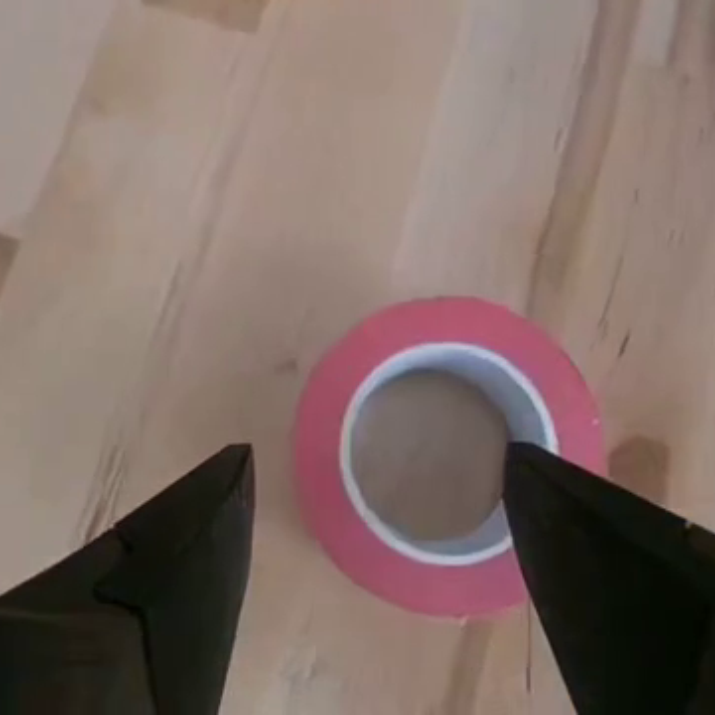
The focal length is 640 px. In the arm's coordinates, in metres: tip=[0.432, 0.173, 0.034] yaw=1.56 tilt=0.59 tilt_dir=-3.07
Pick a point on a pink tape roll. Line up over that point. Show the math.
Pink tape roll: at (445, 455)
Going straight down, the gripper lands at: (380, 480)
Error right in the picture ≈ 0.015 m
Error up in the picture ≈ 0.005 m
Picture right, in the arm's axes = (cos(yaw), sin(yaw)) = (cos(1.56), sin(1.56)) = (0.011, 1.000)
Picture up, in the arm's axes = (-sin(yaw), cos(yaw)) = (-1.000, 0.011)
Move = error right × picture right + error up × picture up = 0.015 × (0.011, 1.000) + 0.005 × (-1.000, 0.011) = (-0.005, 0.015) m
Goal = tip + move = (0.432, 0.173) + (-0.005, 0.015) = (0.427, 0.188) m
Distance to move = √((-0.005)² + 0.015²) = 0.016 m
Lined up already (within 0.02 m)? 0.016 < 0.02, so yes
